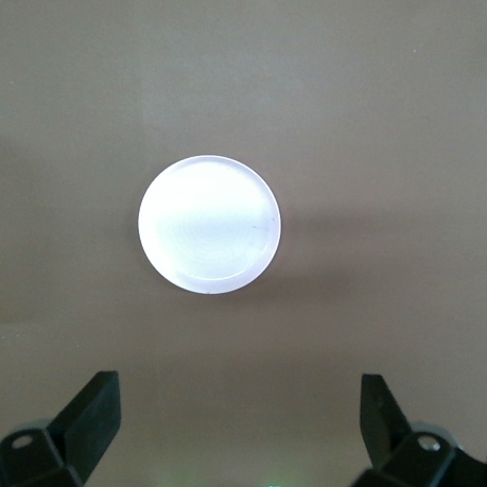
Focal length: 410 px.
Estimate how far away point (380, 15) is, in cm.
51.1
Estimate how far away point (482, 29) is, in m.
0.520
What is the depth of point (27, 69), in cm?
50.5
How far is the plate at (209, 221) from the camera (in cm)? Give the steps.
Actual size ~ 18.5 cm
Edge pixels: (159, 174), (259, 274)
Apparent size = sqrt((259 - 159)**2 + (274 - 174)**2) = 141 px
Distance = focal length * actual size / apparent size = 410 * 18.5 / 141 = 53.8 cm
